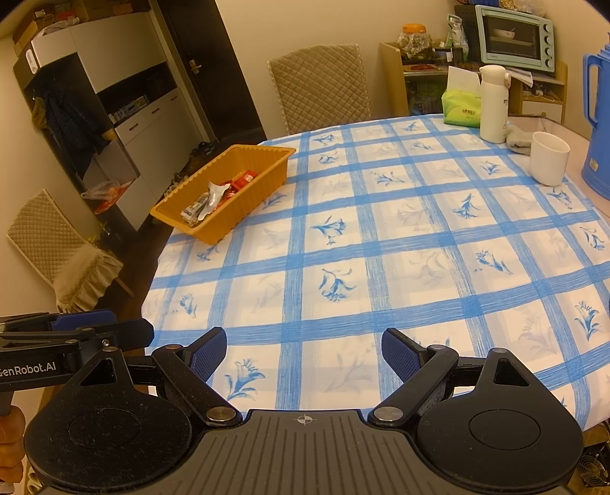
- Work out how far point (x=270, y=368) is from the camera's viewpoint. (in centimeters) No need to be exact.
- 32 cm
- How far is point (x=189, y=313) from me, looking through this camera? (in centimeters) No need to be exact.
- 41 cm
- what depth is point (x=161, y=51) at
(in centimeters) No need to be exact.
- 216 cm
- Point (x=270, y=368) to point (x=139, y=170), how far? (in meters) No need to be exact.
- 2.41 m
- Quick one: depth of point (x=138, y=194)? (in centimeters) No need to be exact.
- 206 cm
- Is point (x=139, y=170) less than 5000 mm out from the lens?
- Yep
